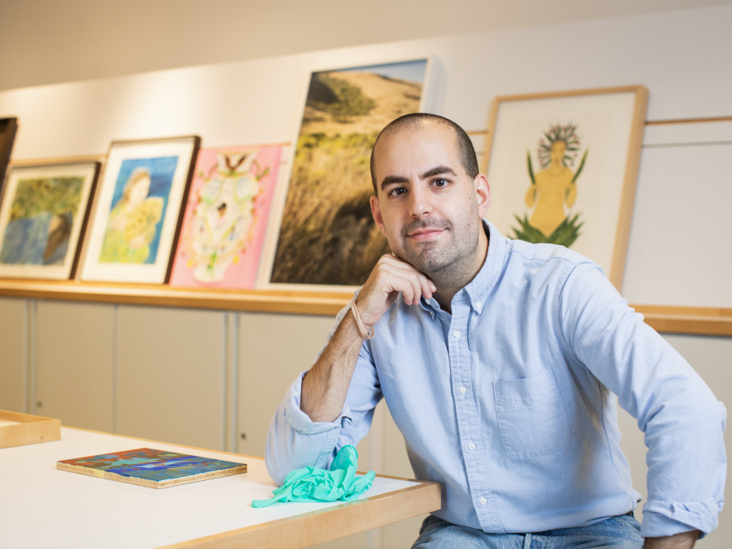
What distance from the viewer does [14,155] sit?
4.79 m

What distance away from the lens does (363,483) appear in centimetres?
145

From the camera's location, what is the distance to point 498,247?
5.69ft

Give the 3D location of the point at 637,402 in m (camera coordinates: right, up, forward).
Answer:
(0.50, -0.23, 1.37)

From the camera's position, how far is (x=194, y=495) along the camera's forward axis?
1.37 m

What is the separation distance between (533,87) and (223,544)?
8.23ft

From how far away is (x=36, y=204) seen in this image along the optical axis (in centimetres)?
452

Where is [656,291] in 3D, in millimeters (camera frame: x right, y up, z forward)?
(1065, -61, 2732)

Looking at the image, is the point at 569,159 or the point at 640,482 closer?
the point at 640,482

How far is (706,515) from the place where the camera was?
1260mm

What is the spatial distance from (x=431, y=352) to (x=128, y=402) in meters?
2.41

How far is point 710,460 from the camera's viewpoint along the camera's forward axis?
129cm

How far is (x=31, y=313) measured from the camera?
405cm

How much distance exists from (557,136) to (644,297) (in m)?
0.73

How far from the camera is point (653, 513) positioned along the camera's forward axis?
128cm

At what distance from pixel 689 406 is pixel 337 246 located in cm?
221

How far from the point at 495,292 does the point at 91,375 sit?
2.78 meters

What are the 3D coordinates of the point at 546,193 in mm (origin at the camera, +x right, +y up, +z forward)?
(714, 323, 2942)

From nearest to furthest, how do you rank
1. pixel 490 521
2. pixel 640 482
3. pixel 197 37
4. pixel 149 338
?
pixel 490 521
pixel 640 482
pixel 149 338
pixel 197 37

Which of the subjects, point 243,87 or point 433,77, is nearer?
point 433,77

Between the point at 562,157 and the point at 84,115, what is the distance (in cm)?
302

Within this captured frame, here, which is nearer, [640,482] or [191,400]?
[640,482]

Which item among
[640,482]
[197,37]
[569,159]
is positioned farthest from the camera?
[197,37]
